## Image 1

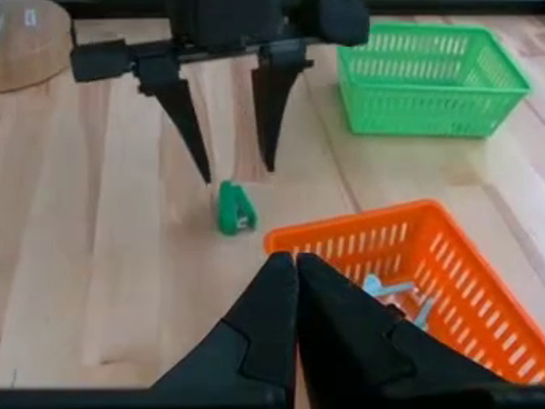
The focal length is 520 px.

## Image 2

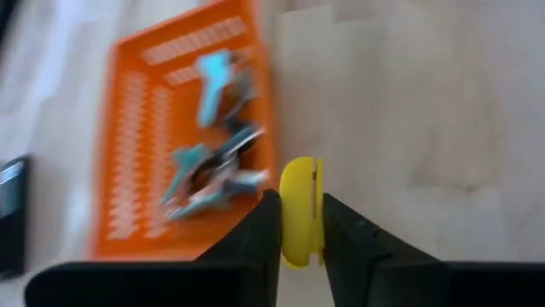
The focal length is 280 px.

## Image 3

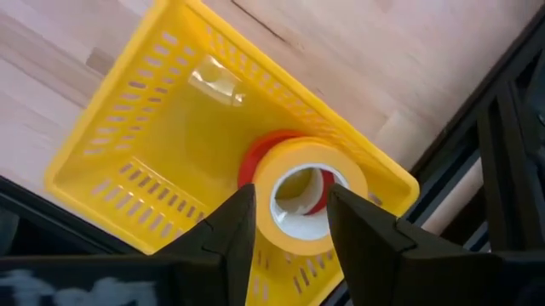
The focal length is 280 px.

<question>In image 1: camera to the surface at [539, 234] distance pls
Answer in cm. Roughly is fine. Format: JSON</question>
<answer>{"estimate_cm": 39}</answer>
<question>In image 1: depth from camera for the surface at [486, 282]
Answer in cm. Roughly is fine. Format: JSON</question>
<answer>{"estimate_cm": 28}</answer>
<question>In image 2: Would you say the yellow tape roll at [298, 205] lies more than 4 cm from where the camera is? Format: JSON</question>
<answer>{"estimate": true}</answer>
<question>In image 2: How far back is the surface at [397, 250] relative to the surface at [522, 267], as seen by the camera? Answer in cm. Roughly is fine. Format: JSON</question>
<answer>{"estimate_cm": 3}</answer>
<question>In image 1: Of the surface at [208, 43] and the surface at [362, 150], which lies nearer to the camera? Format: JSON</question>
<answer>{"estimate": "surface at [208, 43]"}</answer>
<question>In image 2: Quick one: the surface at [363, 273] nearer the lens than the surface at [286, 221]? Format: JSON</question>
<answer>{"estimate": true}</answer>
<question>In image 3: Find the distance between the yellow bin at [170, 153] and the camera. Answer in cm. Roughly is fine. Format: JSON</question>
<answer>{"estimate_cm": 18}</answer>
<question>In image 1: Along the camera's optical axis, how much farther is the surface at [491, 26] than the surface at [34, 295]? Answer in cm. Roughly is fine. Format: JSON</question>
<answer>{"estimate_cm": 31}</answer>
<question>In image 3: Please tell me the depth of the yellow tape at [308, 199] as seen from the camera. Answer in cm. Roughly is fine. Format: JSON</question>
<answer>{"estimate_cm": 18}</answer>
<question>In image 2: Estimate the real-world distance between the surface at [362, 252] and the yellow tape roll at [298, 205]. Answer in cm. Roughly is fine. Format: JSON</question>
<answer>{"estimate_cm": 4}</answer>
